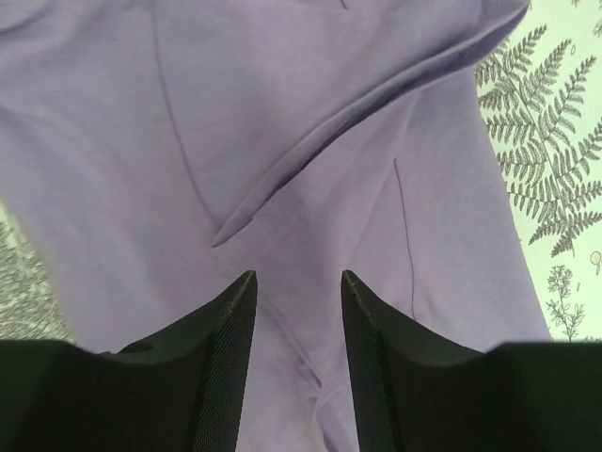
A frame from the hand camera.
Compared with the jaws, the t-shirt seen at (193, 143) is off to the left.
The gripper's remaining advance to be level with the t-shirt is 7.0 cm.
